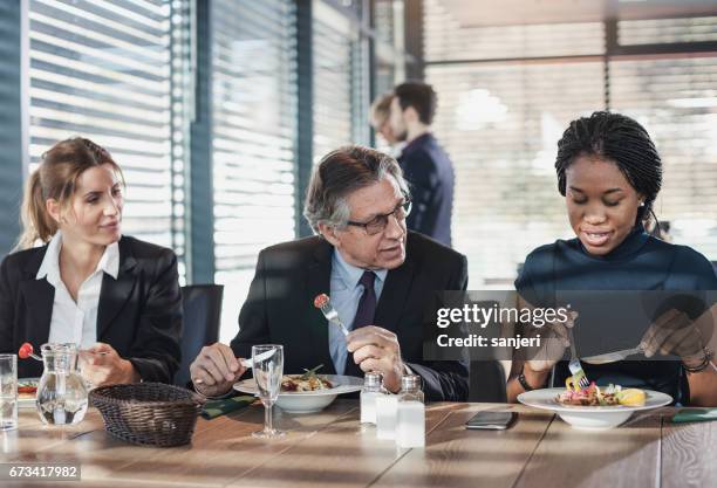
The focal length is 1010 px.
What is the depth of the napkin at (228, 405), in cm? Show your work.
Edges: (200, 414), (255, 397)
Real span: about 11.1 cm
Span in pixels = sqrt((255 - 200)^2 + (414 - 397)^2) = 58 px
Depth = focal length * real span / span in pixels = 1010 * 11.1 / 58 = 193.3 cm
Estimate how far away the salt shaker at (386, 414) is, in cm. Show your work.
Edges: (386, 394), (386, 440)
Real span: about 7.6 cm
Span in pixels = 440 - 394 = 46 px
Depth = focal length * real span / span in pixels = 1010 * 7.6 / 46 = 166.9 cm
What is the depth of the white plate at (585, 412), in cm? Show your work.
Edges: (517, 397), (672, 402)
Real span: about 25.6 cm
Span in pixels = sqrt((672 - 517)^2 + (402 - 397)^2) = 155 px
Depth = focal length * real span / span in pixels = 1010 * 25.6 / 155 = 166.8 cm
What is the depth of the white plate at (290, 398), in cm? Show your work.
Edges: (235, 390), (363, 382)
Real span: about 24.1 cm
Span in pixels = sqrt((363 - 235)^2 + (390 - 382)^2) = 128 px
Depth = focal length * real span / span in pixels = 1010 * 24.1 / 128 = 190.2 cm
